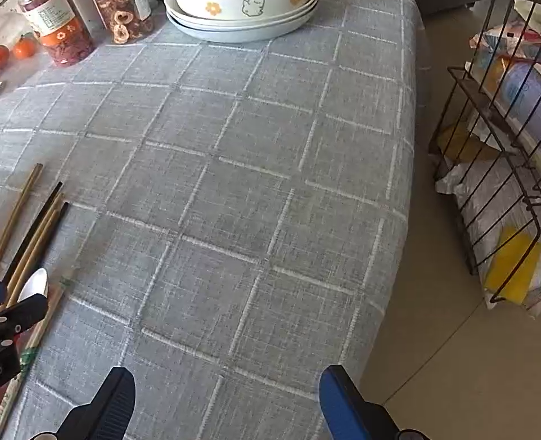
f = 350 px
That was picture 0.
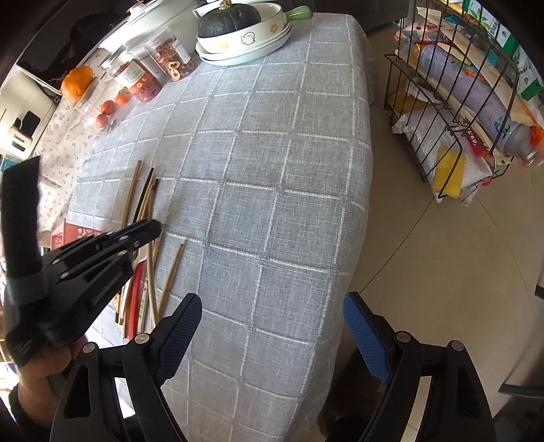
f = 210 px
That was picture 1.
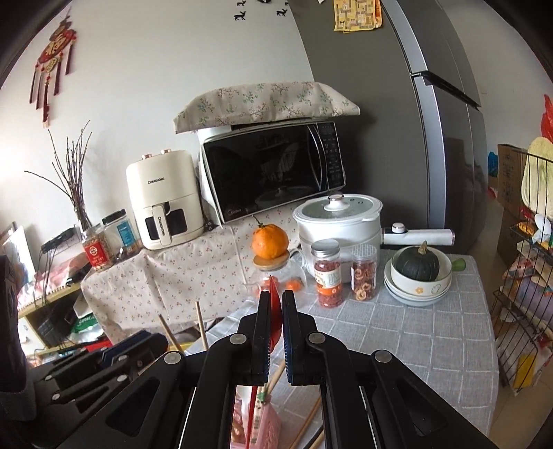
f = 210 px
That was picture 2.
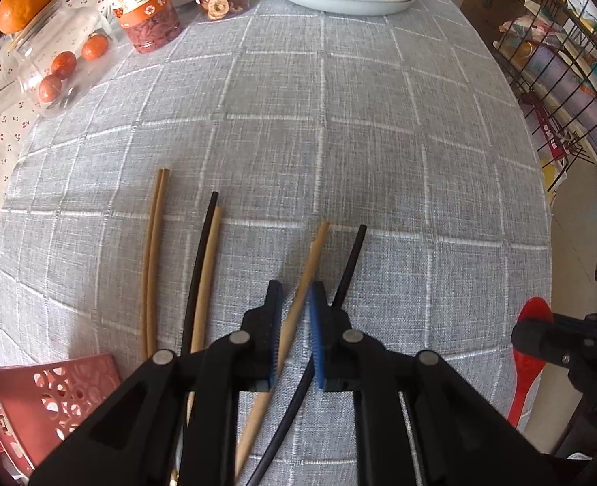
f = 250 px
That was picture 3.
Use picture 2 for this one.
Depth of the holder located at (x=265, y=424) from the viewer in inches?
approximately 6.9 inches
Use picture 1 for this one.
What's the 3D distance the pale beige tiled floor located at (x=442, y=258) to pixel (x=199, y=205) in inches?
approximately 20.7 inches
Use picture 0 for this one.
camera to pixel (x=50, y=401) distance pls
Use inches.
approximately 7.4 inches
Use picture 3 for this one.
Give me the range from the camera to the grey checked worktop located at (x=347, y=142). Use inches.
approximately 5.6 inches
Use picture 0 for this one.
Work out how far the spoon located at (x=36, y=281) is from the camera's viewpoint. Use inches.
approximately 8.4 inches
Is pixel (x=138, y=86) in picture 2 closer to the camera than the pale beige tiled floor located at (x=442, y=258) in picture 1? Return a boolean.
false
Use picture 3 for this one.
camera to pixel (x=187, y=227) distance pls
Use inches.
approximately 5.2 inches
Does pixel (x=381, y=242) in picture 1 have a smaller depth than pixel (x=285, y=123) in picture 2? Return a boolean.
true
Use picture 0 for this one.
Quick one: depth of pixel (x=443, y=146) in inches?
approximately 19.1 inches
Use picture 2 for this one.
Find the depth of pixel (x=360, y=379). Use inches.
approximately 2.4 inches
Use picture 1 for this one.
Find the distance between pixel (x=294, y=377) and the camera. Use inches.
approximately 7.2 inches
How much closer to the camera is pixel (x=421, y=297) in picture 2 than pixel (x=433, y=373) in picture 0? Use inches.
3.4 inches
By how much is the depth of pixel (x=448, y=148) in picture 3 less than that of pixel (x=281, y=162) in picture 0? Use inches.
5.0 inches
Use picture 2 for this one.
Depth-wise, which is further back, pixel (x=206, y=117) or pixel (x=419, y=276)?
pixel (x=206, y=117)
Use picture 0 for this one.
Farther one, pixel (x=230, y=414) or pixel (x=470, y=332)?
pixel (x=470, y=332)
